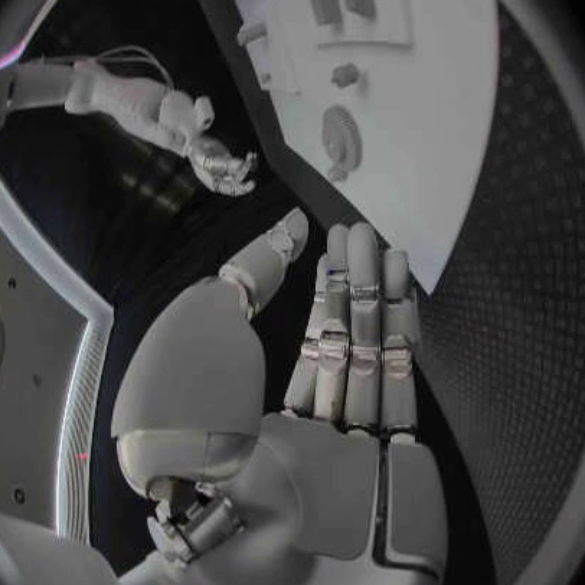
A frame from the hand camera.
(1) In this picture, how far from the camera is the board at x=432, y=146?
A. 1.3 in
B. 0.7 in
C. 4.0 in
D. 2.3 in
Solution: C
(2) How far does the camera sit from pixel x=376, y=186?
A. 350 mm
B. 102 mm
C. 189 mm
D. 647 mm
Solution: C
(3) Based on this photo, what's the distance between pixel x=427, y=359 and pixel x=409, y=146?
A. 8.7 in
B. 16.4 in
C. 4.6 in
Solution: A
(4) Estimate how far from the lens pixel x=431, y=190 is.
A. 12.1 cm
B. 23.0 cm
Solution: A
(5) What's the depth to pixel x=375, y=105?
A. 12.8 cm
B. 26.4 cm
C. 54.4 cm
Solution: A
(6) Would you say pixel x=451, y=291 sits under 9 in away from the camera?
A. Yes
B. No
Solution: A
